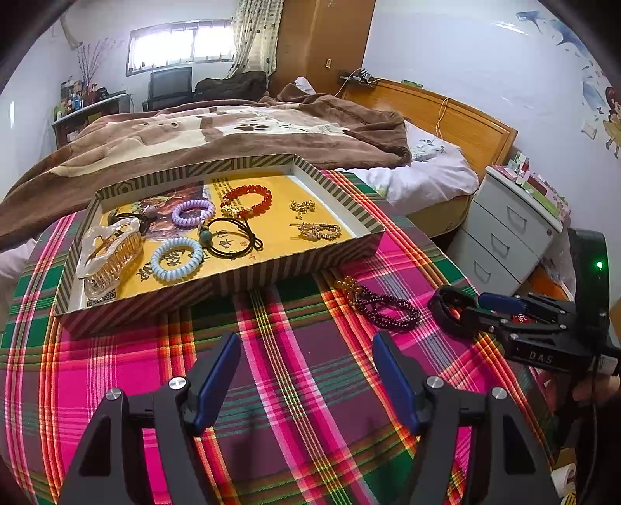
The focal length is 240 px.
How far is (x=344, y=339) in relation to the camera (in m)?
0.184

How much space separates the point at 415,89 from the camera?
114.2cm

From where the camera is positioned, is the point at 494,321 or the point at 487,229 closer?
the point at 494,321

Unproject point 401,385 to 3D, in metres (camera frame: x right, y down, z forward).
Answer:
(0.035, 0.042, 0.077)

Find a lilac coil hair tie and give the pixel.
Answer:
(193,213)

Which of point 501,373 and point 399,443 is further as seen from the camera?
point 501,373

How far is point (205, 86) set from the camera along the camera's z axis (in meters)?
1.503

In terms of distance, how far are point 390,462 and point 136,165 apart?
2.361 ft

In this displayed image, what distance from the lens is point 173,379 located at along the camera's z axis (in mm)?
73

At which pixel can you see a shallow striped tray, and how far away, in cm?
(233,282), 18.1 cm

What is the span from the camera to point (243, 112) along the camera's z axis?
3.426 feet

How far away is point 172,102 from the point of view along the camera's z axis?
1.565 m

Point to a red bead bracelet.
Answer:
(248, 200)

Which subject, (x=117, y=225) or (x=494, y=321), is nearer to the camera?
(x=494, y=321)

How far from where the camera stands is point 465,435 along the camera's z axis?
12.6cm

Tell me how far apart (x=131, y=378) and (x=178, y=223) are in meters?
0.175

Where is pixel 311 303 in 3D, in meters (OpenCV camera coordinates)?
(0.003, 0.027, 0.204)

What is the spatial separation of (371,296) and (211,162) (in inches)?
11.54

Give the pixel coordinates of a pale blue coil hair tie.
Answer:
[177, 258]

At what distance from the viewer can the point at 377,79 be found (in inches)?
53.30

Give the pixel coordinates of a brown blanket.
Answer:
(233, 132)

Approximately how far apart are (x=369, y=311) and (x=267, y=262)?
97 millimetres
